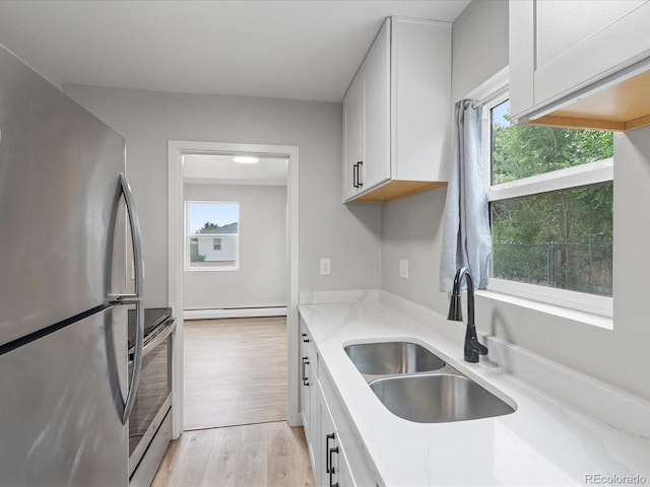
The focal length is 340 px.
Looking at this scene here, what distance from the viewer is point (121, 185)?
1022 mm

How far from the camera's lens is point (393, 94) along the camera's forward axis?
5.13 ft

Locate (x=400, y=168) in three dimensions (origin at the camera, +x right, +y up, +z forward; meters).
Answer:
(0.34, 0.34, 1.56)

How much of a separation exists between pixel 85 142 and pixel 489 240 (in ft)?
4.73

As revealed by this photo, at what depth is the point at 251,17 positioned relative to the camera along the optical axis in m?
1.56

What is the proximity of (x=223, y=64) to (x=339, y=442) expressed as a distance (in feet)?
6.51

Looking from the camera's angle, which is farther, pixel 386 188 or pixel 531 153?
pixel 386 188

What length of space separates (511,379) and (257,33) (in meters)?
1.84

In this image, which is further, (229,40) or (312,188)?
(312,188)

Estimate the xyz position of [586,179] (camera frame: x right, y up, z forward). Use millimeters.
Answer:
(780, 192, 1023)

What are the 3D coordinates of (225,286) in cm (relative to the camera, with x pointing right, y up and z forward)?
(-164, -71, 568)

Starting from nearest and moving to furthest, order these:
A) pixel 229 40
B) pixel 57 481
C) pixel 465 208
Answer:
1. pixel 57 481
2. pixel 465 208
3. pixel 229 40

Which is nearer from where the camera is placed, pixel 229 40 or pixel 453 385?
pixel 453 385

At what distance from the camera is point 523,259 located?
1316mm

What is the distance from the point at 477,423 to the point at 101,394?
99 cm

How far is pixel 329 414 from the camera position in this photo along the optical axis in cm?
127

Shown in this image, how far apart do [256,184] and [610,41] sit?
17.9 ft

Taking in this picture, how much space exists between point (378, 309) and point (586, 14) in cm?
186

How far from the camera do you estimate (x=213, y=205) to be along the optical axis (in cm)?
569

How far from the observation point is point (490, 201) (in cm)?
148

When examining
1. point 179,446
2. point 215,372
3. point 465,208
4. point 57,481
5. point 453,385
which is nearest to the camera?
point 57,481

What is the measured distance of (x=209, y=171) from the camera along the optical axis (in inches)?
198

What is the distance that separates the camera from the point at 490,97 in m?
1.43
